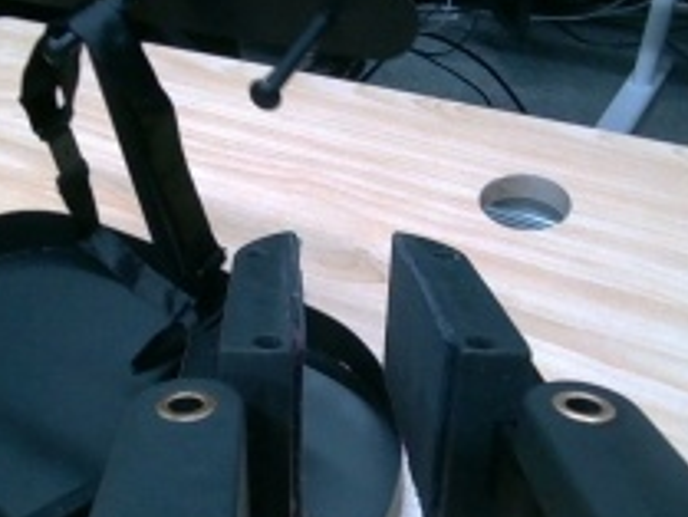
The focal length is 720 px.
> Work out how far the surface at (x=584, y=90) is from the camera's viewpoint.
Approximately 164.7cm.
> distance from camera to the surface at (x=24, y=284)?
Approximately 38.6cm.
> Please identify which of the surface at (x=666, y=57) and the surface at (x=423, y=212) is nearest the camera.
The surface at (x=423, y=212).
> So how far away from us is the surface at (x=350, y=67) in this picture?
Approximately 175.5cm.
